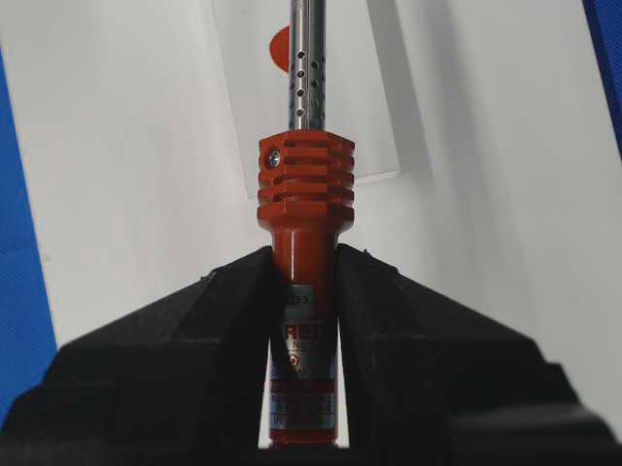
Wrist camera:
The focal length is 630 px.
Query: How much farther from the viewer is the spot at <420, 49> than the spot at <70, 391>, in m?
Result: 0.170 m
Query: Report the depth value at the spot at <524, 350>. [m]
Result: 0.080 m
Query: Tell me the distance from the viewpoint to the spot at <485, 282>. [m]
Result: 0.234 m
